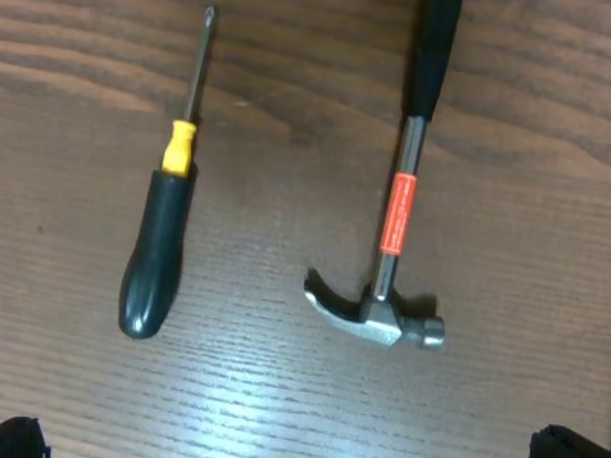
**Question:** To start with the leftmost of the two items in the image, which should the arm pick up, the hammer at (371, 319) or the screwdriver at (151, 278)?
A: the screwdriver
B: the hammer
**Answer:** A

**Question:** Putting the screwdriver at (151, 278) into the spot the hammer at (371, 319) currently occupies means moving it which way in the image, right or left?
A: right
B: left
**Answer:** A

